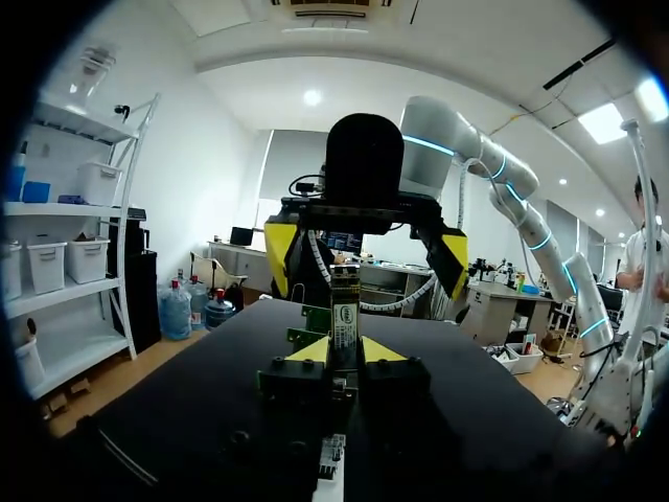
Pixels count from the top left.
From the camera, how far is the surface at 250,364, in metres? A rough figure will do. 0.33 metres from the camera.
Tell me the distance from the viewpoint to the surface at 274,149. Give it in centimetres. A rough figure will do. Roughly 300 centimetres from the viewpoint.
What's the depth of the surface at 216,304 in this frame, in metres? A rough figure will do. It's 1.42 metres away.
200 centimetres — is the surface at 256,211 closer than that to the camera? Nope.
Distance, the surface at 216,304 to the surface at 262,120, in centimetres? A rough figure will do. ~261 centimetres
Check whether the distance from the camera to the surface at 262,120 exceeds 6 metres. Nope.
